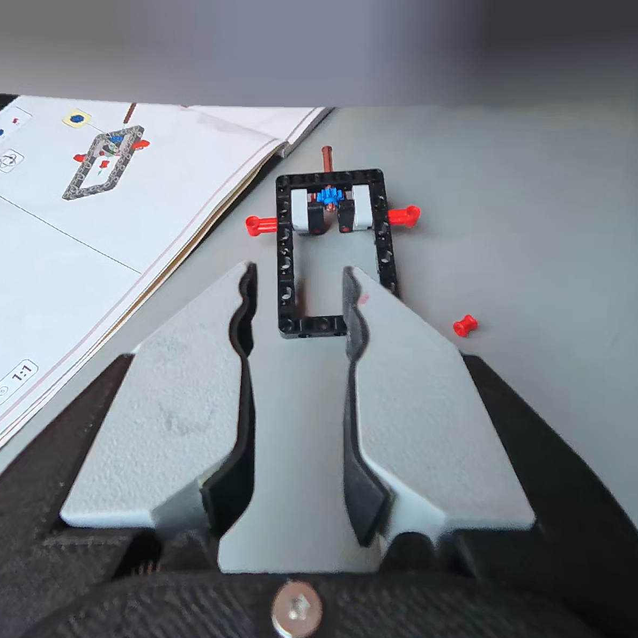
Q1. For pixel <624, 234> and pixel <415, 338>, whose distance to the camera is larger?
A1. pixel <624, 234>

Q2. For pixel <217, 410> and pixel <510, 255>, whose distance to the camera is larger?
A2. pixel <510, 255>

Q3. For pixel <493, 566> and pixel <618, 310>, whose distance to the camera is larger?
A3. pixel <618, 310>

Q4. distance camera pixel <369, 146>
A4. 0.279 m

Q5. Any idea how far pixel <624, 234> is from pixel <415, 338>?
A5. 0.194 m

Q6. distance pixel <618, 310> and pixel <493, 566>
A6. 0.188 m

